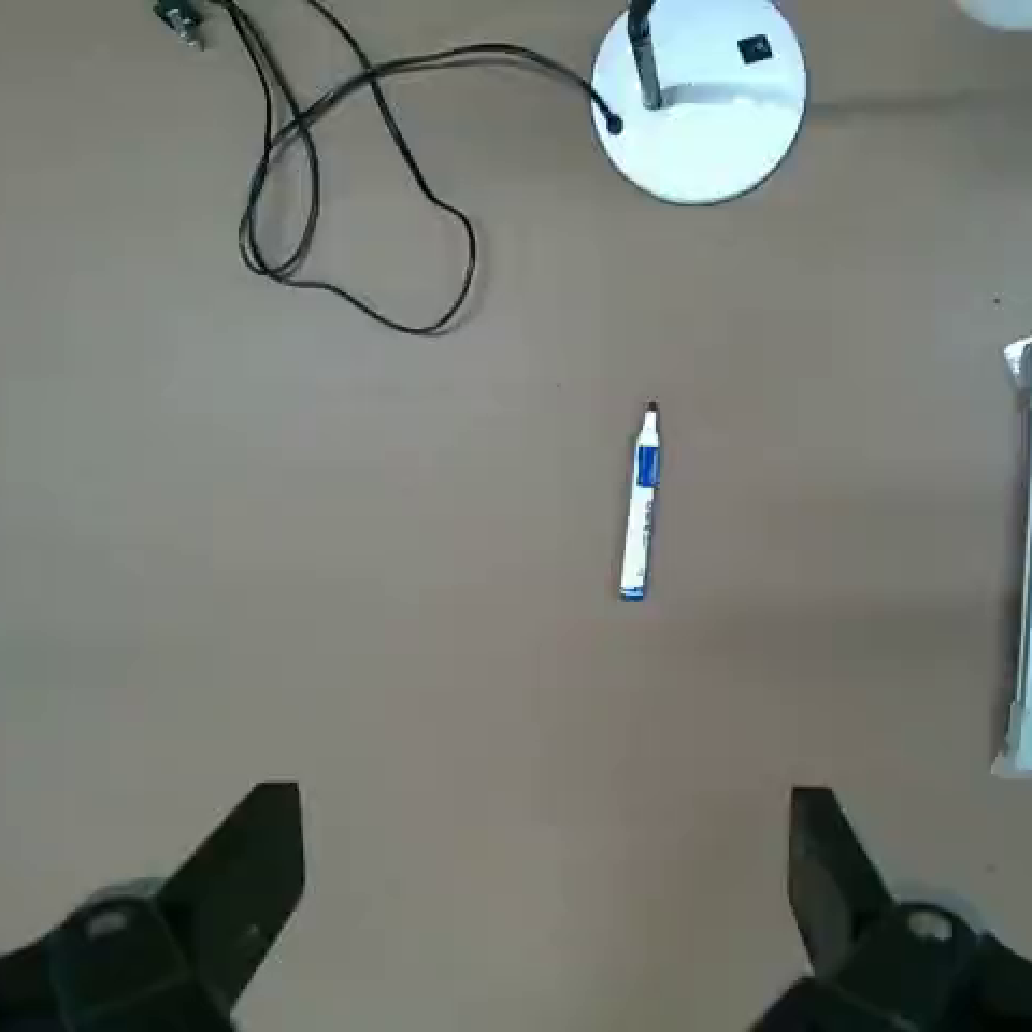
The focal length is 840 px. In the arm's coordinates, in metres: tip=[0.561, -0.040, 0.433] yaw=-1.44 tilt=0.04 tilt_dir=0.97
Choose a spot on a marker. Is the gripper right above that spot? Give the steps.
Marker: at (646, 450)
Going straight down, the gripper lands at: (613, 539)
Offset right in the picture ≈ 0.023 m
Offset up in the picture ≈ 0.061 m
Picture right, in the arm's axes = (cos(yaw), sin(yaw)) = (cos(-1.44), sin(-1.44)) = (0.130, -0.991)
Picture up, in the arm's axes = (-sin(yaw), cos(yaw)) = (0.991, 0.130)
Move = offset right × picture right + offset up × picture up = 0.023 × (0.130, -0.991) + 0.061 × (0.991, 0.130) = (0.063, -0.015) m
Goal = tip + move = (0.561, -0.040) + (0.063, -0.015) = (0.624, -0.055) m
Distance to move = √(0.063² + (-0.015)²) = 0.065 m
Lined up (within 0.02 m)? 0.065 ≥ 0.02, so no
